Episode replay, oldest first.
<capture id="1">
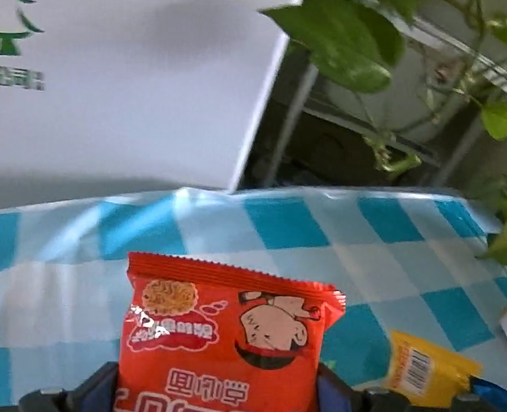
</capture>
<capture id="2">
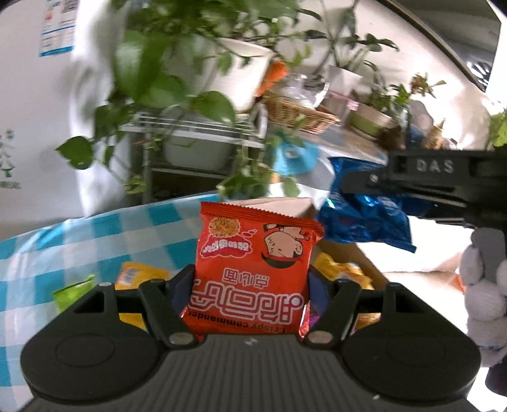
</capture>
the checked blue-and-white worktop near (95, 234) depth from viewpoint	33.1 cm
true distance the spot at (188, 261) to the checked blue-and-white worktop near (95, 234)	16.9 cm
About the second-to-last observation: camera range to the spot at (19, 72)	25.5 cm
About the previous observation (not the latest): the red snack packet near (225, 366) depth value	12.9 cm
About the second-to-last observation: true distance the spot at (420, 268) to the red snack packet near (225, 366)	24.2 cm
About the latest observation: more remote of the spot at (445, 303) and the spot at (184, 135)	the spot at (445, 303)
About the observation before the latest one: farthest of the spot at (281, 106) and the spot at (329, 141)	the spot at (329, 141)
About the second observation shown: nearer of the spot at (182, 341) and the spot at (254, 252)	the spot at (182, 341)
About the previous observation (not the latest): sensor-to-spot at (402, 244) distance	33.8 cm
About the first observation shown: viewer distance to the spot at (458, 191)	45.7 cm
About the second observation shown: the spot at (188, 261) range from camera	33.5 cm
